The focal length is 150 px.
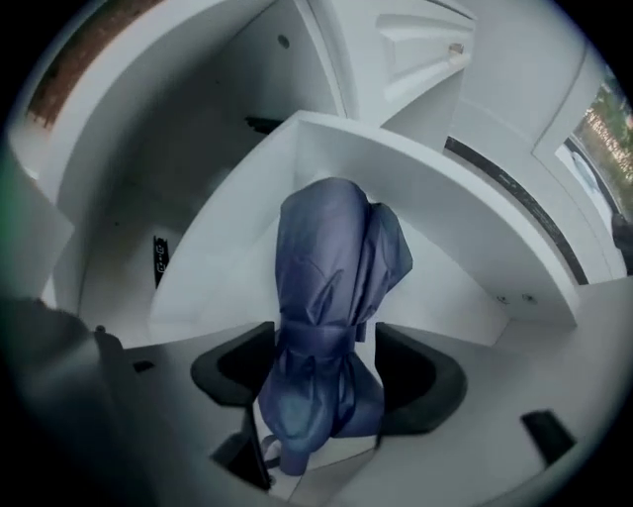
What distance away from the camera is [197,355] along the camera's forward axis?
0.05 metres

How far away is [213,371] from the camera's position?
4.4 cm

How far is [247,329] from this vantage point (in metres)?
0.08

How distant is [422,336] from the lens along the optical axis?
0.07 m

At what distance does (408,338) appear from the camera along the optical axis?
0.07 metres

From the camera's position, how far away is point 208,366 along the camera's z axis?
4.6 centimetres

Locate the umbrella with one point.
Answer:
(330, 266)

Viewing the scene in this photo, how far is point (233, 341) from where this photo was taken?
6.8cm
